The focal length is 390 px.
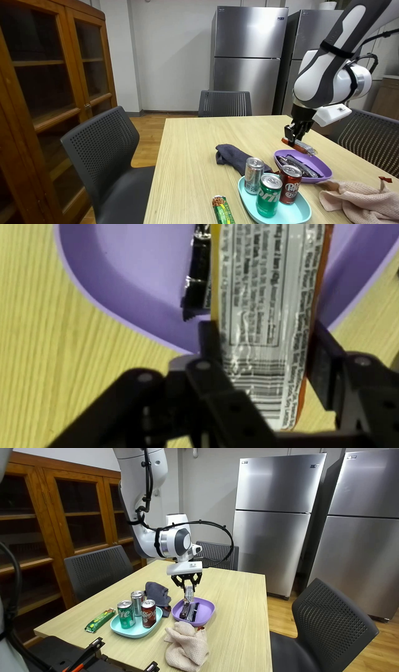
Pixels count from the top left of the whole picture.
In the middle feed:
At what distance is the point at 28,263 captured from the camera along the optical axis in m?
0.278

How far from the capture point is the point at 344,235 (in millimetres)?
244

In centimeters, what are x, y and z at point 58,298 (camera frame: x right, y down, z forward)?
(-10.7, -2.8, 29.2)

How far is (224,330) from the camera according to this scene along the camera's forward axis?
0.498 feet

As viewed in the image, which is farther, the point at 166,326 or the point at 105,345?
the point at 105,345

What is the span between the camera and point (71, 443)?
0.304 feet

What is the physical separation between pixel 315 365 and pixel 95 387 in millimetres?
227

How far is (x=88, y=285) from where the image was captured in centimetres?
25.3

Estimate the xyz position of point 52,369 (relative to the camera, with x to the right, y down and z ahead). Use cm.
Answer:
(-12.4, 2.8, 33.0)

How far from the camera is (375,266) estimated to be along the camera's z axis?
22.5 cm

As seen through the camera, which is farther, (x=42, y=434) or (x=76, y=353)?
(x=42, y=434)

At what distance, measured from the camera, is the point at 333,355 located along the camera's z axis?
13.7 cm

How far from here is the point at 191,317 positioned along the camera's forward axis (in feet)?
0.898

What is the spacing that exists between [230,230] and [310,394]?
21.3 cm

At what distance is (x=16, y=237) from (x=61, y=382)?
0.424ft

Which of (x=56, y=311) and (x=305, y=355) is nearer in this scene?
(x=305, y=355)

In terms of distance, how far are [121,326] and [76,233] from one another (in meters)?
0.082
